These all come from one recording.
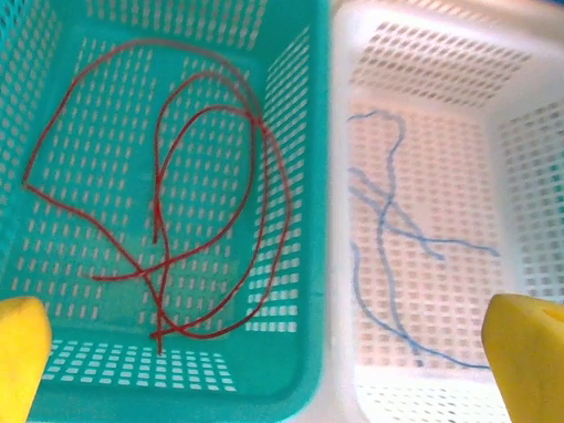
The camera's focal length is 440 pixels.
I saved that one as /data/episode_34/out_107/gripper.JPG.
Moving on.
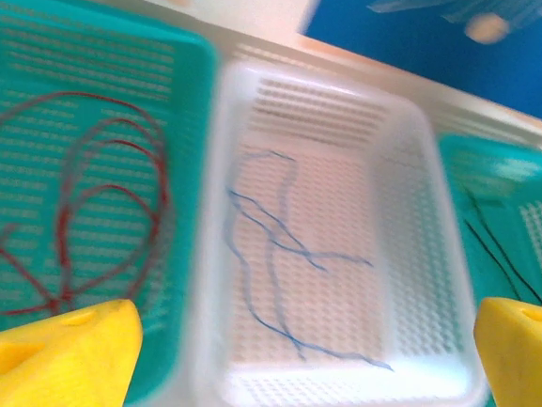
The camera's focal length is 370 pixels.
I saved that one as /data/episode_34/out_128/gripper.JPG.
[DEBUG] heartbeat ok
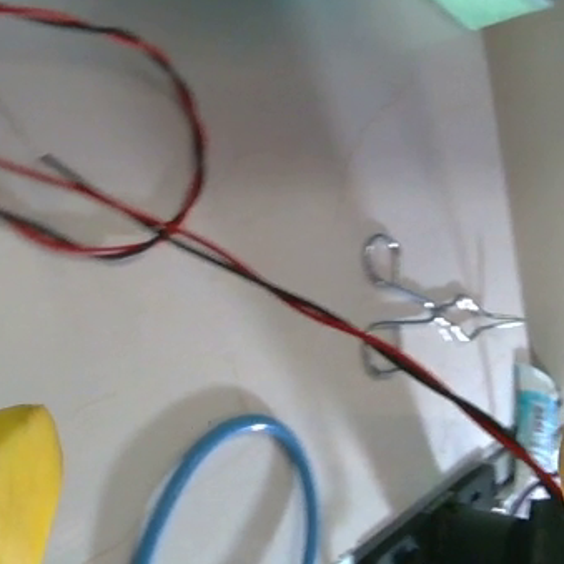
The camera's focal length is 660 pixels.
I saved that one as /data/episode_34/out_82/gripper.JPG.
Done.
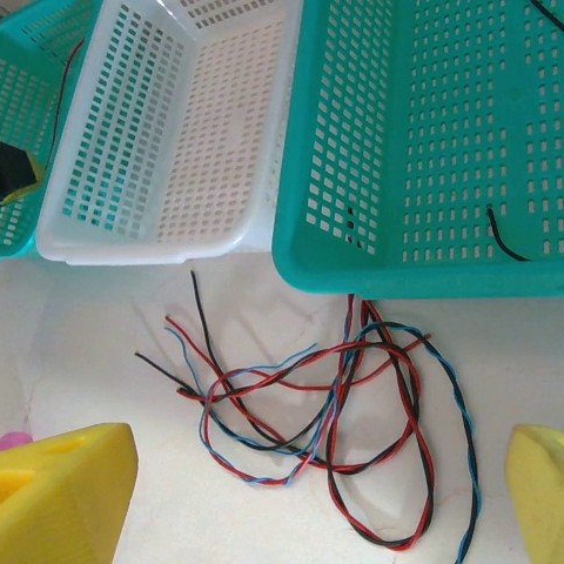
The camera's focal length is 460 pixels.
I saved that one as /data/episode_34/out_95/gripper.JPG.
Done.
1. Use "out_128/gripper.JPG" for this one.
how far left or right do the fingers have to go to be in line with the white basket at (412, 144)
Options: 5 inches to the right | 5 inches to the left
5 inches to the right
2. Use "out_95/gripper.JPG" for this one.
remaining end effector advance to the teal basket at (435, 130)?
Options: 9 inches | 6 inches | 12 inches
12 inches
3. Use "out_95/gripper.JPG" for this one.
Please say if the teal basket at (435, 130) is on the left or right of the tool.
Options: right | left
right
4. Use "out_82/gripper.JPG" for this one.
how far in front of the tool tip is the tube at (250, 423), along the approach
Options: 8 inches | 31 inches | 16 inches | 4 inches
8 inches
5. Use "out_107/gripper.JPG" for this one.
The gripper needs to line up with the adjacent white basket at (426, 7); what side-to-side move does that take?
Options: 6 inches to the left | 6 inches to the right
6 inches to the right
